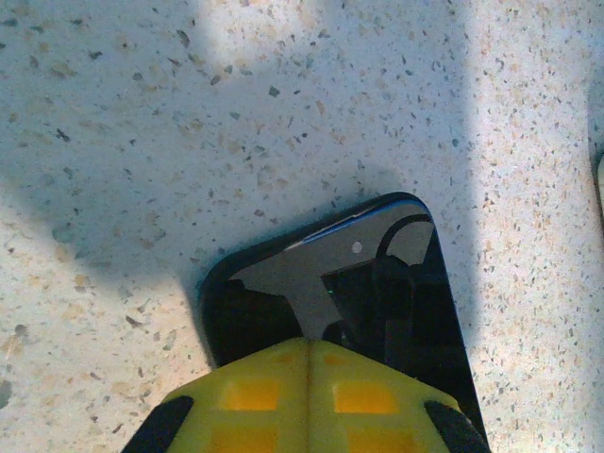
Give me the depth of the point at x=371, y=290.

The point at x=371, y=290 sits about 10.7 centimeters away.

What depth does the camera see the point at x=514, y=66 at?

15.4 centimeters.

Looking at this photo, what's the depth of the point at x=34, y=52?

Looks like 7.4 centimeters.

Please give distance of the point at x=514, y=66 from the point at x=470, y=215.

Best guess: 6.9 centimeters.

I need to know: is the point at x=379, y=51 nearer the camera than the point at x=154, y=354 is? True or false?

false

